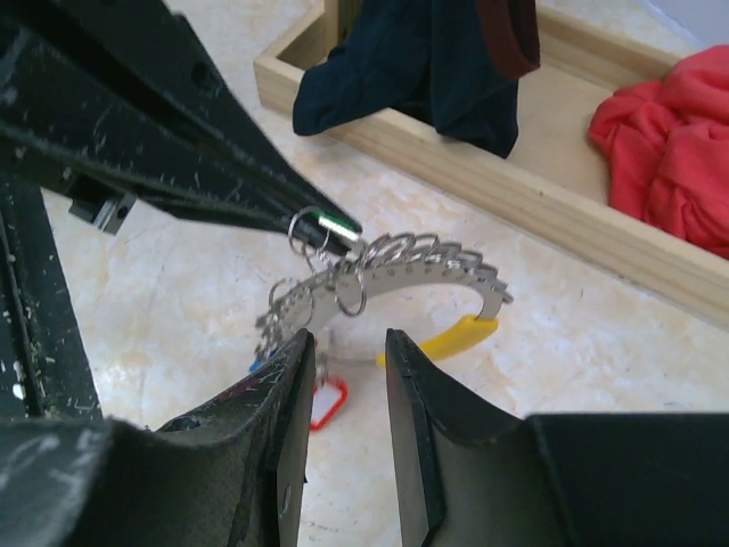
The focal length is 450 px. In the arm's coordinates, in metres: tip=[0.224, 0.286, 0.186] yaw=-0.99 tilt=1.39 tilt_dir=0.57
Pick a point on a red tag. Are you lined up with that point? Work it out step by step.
Red tag: pixel (330, 396)
Spot straight below the gripper: (339, 434)
Error right in the picture ≈ -0.006 m
Error up in the picture ≈ 0.020 m
Picture right, in the arm's axes = (cos(yaw), sin(yaw)) = (cos(-0.99), sin(-0.99)) = (0.549, -0.836)
Picture up, in the arm's axes = (-sin(yaw), cos(yaw)) = (0.836, 0.549)
Move = error right × picture right + error up × picture up = -0.006 × (0.549, -0.836) + 0.020 × (0.836, 0.549) = (0.013, 0.016) m
New position = tip + move = (0.224, 0.286) + (0.013, 0.016) = (0.237, 0.302) m
Length of the move = √(0.013² + 0.016²) = 0.021 m
Lined up (within 0.02 m)? 0.021 ≥ 0.02, so no
